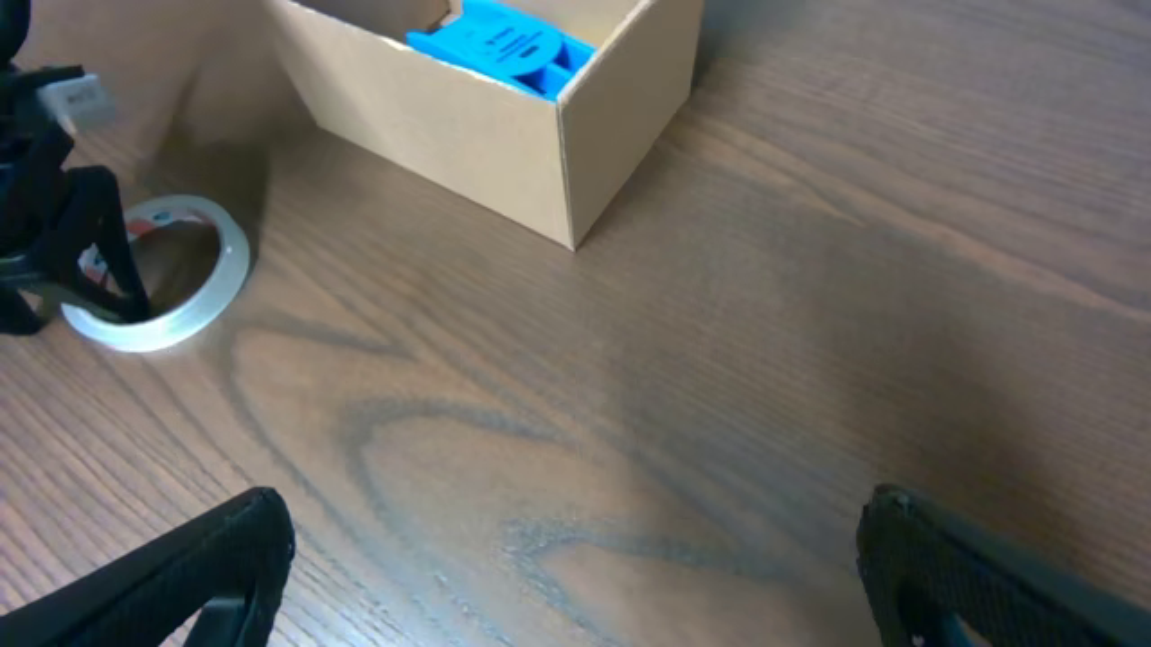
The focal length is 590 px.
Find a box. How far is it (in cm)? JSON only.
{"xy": [536, 155], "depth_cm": 25.9}
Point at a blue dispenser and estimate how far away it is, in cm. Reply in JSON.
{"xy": [497, 42], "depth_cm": 34.5}
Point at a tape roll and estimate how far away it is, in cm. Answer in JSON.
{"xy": [133, 338], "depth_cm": 29.6}
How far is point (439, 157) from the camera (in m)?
0.312
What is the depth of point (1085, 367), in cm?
26.3
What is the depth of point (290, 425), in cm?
27.5
